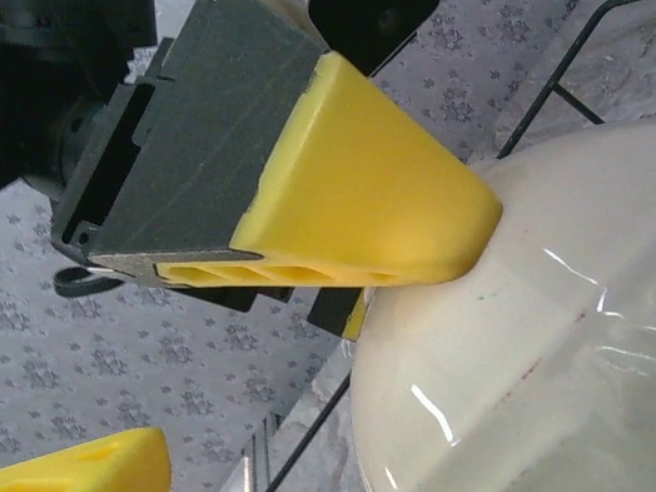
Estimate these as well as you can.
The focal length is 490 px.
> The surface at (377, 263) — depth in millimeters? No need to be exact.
73 millimetres
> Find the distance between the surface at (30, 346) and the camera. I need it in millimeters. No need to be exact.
616 millimetres
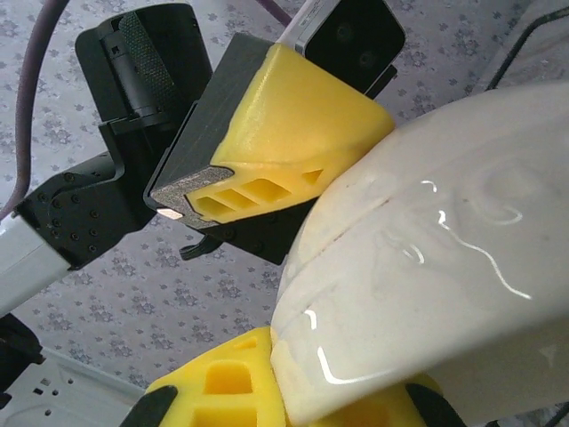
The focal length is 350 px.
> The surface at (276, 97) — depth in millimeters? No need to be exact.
75 millimetres
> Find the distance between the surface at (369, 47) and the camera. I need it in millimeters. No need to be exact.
160 millimetres
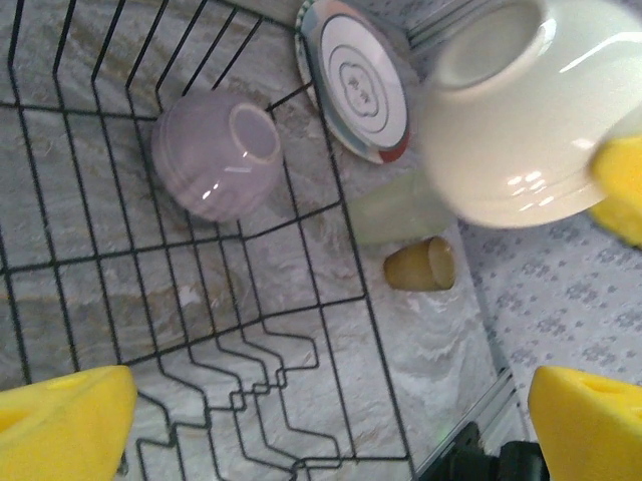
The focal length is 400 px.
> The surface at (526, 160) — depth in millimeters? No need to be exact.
158 millimetres
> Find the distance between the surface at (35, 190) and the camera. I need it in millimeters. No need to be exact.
275 millimetres
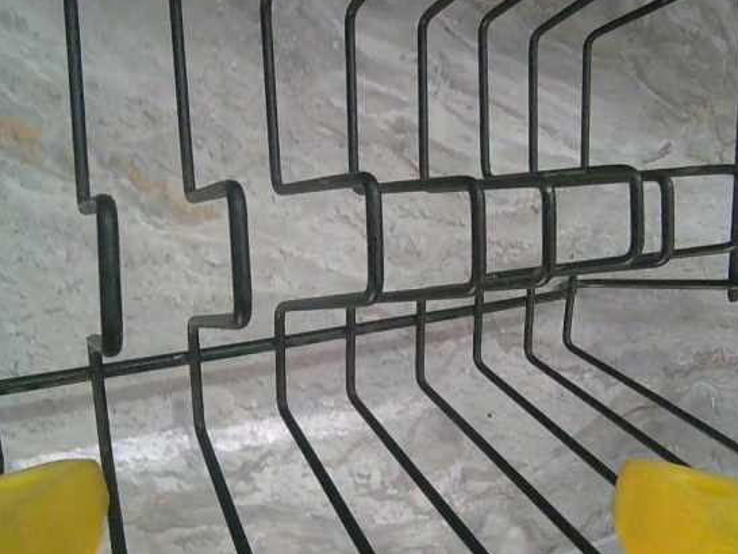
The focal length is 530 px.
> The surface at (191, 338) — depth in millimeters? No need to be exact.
169 millimetres
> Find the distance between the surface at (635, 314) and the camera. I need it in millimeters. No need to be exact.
271 millimetres
